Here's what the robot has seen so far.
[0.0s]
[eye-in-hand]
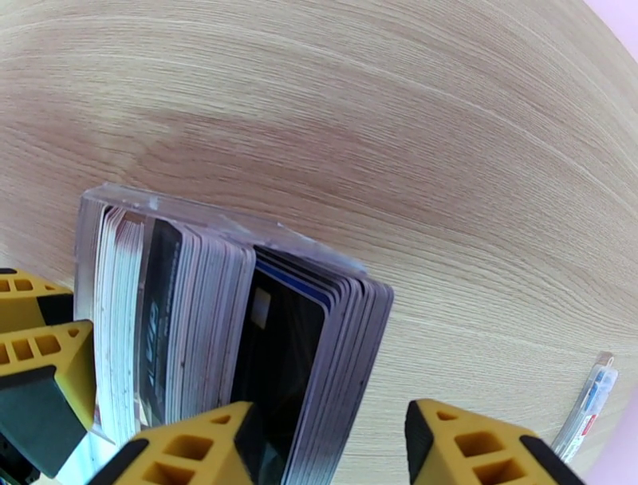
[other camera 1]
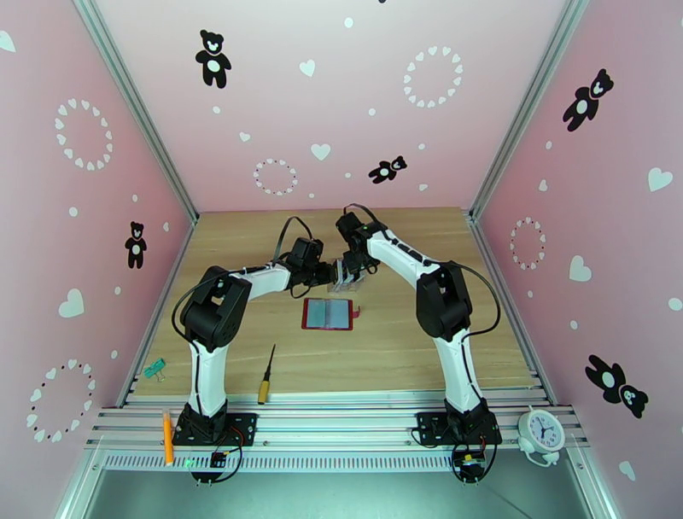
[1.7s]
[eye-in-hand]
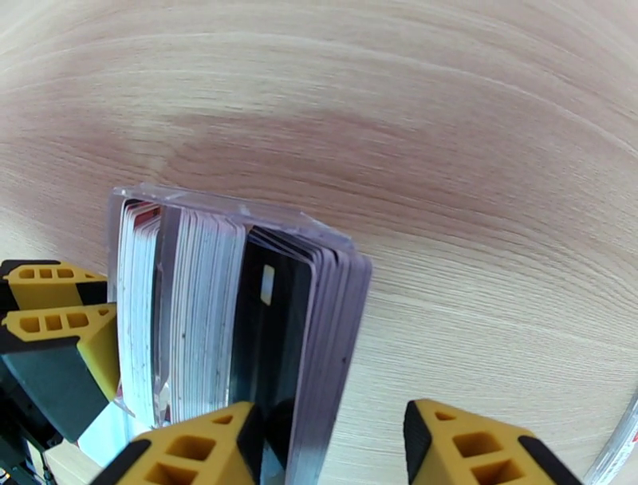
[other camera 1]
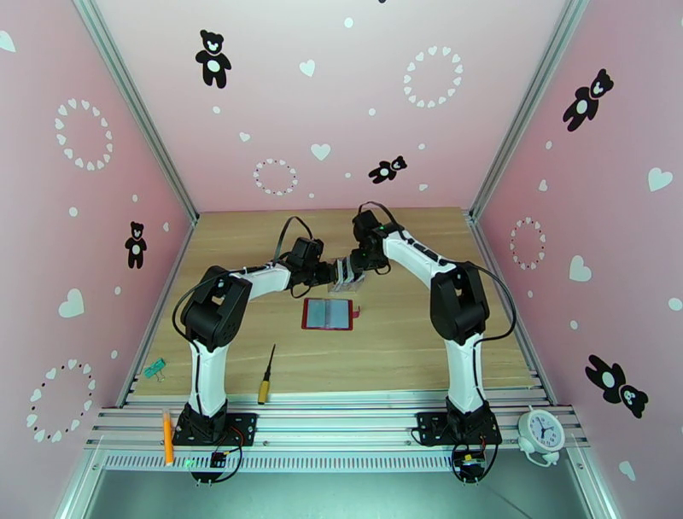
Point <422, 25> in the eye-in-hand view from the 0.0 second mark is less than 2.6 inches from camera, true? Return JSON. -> {"value": false}
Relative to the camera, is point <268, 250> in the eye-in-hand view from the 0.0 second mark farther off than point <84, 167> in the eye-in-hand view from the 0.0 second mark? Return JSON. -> {"value": false}
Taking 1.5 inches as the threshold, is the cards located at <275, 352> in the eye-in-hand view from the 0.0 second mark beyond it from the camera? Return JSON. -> {"value": true}
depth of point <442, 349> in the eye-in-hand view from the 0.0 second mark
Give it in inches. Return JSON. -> {"value_in": 6.9}
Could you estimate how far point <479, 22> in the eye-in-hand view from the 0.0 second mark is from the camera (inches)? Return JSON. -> {"value_in": 6.0}
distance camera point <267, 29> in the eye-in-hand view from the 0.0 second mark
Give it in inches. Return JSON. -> {"value_in": 5.3}
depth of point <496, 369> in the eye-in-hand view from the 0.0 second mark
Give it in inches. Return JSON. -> {"value_in": 7.3}
